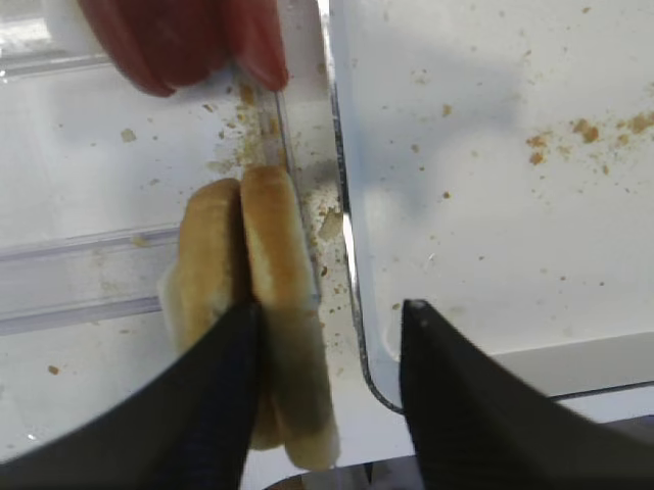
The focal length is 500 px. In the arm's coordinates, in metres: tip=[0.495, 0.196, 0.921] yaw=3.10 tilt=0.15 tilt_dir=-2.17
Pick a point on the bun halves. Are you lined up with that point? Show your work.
Bun halves: at (271, 337)
Where the gripper would land: (332, 336)
Offset right in the picture ≈ -0.014 m
Offset up in the picture ≈ 0.002 m
Picture right, in the arm's axes = (cos(yaw), sin(yaw)) = (cos(3.10), sin(3.10)) = (-0.999, 0.042)
Picture up, in the arm's axes = (-sin(yaw), cos(yaw)) = (-0.042, -0.999)
Move = offset right × picture right + offset up × picture up = -0.014 × (-0.999, 0.042) + 0.002 × (-0.042, -0.999) = (0.014, -0.003) m
New position = tip + move = (0.495, 0.196) + (0.014, -0.003) = (0.509, 0.193) m
Length of the move = √(0.014² + (-0.003)²) = 0.014 m
Lined up (within 0.02 m)? 0.014 < 0.02, so yes
